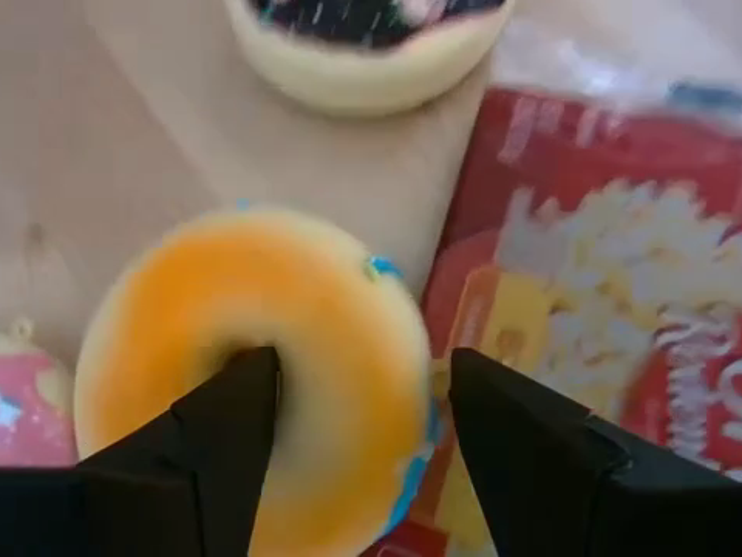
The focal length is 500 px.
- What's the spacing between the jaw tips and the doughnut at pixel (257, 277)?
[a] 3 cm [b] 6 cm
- a
